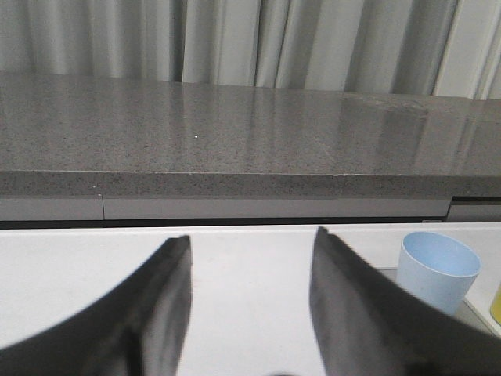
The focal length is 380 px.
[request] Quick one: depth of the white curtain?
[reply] 1216 mm
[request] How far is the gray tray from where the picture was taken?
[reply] 434 mm
